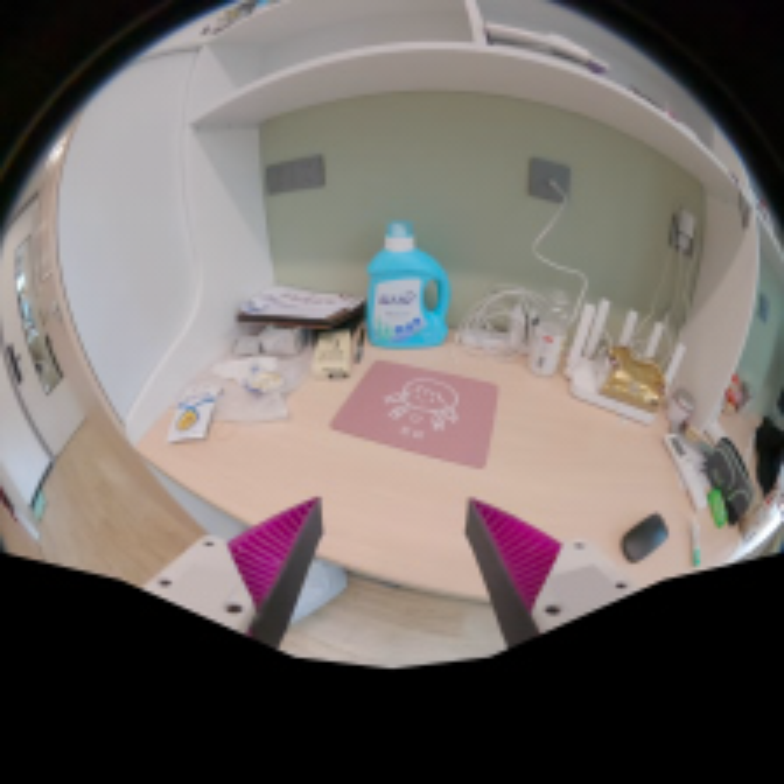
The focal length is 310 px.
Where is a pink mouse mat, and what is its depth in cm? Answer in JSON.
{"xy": [418, 411], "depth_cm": 53.5}
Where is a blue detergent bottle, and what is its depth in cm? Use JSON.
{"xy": [407, 288], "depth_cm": 59.8}
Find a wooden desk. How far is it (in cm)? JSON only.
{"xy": [386, 491], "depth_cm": 41.1}
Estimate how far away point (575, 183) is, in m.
0.437
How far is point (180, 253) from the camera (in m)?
0.485
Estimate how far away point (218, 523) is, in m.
0.749
